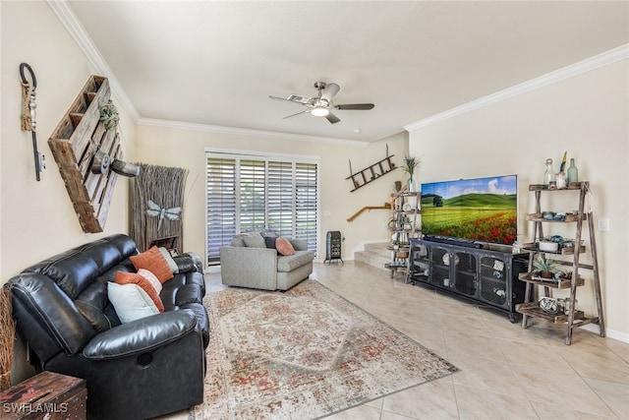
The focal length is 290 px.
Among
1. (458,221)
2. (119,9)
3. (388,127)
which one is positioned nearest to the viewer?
(119,9)

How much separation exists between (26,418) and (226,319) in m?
2.16

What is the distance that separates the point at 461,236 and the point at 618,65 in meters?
2.37

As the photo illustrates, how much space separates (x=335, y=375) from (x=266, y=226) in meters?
3.93

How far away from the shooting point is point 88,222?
2.59m

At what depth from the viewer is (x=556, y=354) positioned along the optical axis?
253 centimetres

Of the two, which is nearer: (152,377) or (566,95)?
(152,377)

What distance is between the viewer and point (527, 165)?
11.8ft

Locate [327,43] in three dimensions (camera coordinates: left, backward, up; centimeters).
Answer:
(-12, -263, 152)

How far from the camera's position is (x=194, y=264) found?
376cm

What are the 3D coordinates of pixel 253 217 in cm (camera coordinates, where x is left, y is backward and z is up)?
(123, -573, -16)

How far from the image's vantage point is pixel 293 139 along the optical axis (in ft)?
19.9

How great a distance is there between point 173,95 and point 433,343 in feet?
14.1

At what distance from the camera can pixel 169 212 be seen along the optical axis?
4625 mm

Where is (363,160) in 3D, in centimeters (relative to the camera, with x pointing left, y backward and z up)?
(-115, -677, 116)

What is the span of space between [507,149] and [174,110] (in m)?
4.85

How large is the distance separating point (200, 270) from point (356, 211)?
3.87 meters

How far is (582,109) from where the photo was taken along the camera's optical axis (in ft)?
10.0

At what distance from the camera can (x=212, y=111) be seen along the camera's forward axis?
14.9ft

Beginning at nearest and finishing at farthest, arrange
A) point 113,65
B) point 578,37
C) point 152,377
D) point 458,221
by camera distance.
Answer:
1. point 152,377
2. point 578,37
3. point 113,65
4. point 458,221

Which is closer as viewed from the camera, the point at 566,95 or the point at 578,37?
the point at 578,37

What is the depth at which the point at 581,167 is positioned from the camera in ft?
10.1

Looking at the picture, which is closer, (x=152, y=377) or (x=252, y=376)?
(x=152, y=377)
